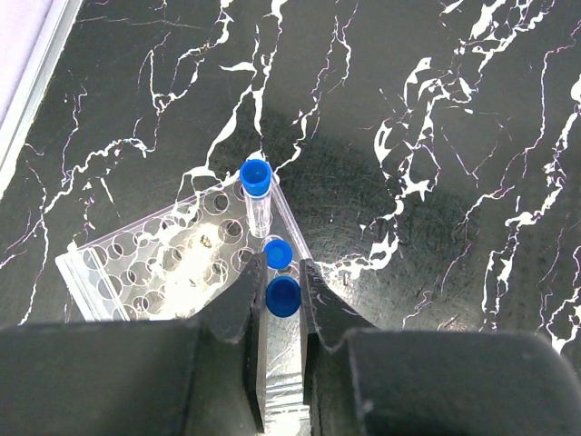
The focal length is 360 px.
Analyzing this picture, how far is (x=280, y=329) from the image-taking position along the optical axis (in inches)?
9.52

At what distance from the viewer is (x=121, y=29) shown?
227mm

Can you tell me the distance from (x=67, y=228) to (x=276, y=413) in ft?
0.618

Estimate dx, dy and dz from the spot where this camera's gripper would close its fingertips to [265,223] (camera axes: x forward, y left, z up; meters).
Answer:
(0.086, 0.016, 0.018)

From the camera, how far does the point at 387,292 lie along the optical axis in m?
0.245

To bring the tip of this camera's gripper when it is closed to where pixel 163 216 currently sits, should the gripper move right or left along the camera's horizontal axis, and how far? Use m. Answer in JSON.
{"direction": "left", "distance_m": 0.082}

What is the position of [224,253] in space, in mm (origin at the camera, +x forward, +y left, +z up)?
(235, 45, -22)

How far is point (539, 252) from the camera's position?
0.251 meters

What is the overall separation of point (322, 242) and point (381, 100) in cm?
10.5

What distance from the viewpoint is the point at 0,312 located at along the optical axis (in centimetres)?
23.0

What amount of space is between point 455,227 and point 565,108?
0.115m

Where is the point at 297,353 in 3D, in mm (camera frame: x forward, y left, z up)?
(243, -4, -91)

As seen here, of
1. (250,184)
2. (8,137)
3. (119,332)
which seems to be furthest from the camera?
(8,137)

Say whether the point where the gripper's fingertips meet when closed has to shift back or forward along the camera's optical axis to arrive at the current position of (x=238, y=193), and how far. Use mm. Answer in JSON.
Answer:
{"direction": "forward", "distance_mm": 85}

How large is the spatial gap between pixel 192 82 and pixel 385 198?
0.150 m

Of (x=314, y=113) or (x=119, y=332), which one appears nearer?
(x=119, y=332)

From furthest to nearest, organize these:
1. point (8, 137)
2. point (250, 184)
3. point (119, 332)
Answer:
point (8, 137)
point (250, 184)
point (119, 332)

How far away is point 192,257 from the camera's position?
9.24 inches

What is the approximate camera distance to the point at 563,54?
24.5 centimetres

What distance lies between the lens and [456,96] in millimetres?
242

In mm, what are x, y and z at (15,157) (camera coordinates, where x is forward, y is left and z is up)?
(226, 178, 41)

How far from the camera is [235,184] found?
23.4 centimetres

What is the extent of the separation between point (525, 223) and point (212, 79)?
9.38 inches

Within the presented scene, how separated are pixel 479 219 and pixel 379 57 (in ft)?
0.432

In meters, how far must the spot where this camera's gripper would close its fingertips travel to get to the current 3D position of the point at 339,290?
0.104

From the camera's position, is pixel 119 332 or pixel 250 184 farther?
pixel 250 184
